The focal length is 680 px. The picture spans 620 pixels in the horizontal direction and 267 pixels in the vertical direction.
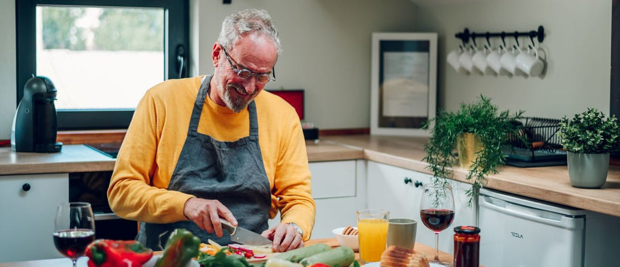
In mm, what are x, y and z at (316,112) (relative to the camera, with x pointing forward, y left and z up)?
(3840, -39, 115)

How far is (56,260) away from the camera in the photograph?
60.9 inches

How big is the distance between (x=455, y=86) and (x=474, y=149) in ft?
4.10

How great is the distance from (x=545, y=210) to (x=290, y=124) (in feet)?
2.81

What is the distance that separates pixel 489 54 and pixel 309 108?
3.40ft

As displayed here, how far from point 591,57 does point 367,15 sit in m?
1.42

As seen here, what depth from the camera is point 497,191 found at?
242cm

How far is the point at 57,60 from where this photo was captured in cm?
343

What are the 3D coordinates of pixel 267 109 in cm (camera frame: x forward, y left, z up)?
(224, 14, 8)

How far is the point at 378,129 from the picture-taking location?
12.8ft

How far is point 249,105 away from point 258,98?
5cm

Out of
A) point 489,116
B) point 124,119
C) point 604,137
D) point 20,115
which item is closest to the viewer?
point 604,137

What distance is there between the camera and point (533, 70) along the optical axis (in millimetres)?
3051

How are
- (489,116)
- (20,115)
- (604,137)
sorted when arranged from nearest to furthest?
(604,137) < (489,116) < (20,115)

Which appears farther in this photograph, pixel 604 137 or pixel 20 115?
pixel 20 115

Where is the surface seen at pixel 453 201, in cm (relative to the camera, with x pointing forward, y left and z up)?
(153, -32, -15)

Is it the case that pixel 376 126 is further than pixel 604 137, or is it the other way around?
pixel 376 126

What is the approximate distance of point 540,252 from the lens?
2.19 metres

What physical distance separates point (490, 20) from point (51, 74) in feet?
7.23

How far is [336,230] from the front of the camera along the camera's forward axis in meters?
1.72

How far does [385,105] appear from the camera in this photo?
386 cm

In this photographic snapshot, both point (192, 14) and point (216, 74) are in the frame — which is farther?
point (192, 14)

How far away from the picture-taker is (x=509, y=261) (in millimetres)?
2330
